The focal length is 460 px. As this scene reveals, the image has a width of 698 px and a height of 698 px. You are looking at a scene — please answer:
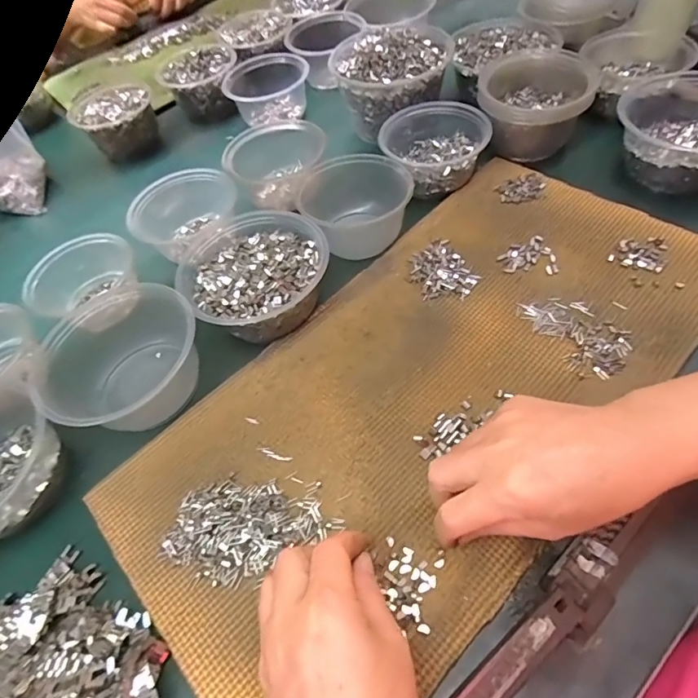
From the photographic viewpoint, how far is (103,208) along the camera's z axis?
0.595 m

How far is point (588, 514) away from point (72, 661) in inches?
12.34

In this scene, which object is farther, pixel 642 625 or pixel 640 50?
pixel 640 50

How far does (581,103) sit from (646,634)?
0.435 metres

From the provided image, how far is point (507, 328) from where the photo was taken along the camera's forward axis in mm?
386

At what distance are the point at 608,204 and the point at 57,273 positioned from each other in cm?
59.3

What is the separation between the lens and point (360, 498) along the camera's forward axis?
0.327m

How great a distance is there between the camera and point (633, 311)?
37.4 cm

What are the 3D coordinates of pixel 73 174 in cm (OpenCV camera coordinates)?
(-37.8, -24.0, 62.7)

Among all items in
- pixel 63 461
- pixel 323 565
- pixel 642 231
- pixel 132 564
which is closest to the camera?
pixel 323 565

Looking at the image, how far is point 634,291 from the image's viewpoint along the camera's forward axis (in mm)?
387

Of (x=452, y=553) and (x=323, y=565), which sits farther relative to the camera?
(x=452, y=553)

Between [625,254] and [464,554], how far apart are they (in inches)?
11.74

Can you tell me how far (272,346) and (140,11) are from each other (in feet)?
2.621

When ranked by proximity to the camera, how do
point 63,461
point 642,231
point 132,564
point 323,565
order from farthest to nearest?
point 642,231, point 63,461, point 132,564, point 323,565

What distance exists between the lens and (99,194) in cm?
60.7

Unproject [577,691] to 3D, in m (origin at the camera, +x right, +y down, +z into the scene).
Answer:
(0.128, 0.192, 0.255)

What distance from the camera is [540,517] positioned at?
0.244 metres

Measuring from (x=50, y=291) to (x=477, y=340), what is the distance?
0.468 meters

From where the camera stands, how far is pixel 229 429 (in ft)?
1.225

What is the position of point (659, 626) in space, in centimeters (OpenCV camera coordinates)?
(18.0, 16.1, 26.6)

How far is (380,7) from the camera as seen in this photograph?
66.0cm

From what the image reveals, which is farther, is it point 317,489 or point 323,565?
point 317,489
